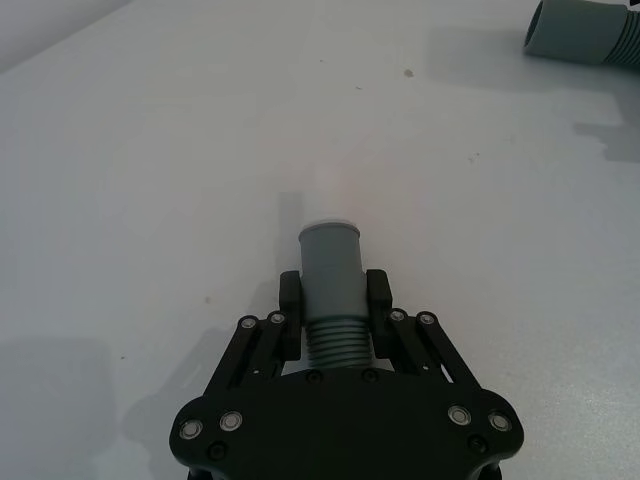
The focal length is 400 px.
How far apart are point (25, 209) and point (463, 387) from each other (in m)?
0.212

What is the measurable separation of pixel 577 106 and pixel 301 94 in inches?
6.39

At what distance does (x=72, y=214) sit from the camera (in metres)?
0.192

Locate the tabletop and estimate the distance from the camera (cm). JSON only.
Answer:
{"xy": [151, 151], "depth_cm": 21.3}

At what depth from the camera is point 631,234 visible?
0.620ft

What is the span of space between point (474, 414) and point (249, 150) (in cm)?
16.7

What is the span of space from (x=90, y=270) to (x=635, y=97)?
314mm

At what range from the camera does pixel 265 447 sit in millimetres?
86

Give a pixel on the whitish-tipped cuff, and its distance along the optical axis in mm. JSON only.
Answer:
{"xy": [332, 257], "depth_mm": 156}

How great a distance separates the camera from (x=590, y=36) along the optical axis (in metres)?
0.232

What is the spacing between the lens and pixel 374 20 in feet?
0.864

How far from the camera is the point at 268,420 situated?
0.091 m

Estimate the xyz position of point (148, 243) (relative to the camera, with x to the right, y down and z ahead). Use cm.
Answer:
(-8.1, 0.1, 18.6)

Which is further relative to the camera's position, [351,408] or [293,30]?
[293,30]

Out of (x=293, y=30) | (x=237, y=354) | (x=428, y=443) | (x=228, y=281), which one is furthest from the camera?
(x=293, y=30)

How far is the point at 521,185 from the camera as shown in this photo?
19.9 centimetres

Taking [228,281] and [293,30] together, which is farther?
[293,30]

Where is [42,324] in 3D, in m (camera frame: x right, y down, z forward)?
(-0.118, 0.035, 0.167)

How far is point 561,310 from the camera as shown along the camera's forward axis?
170 millimetres
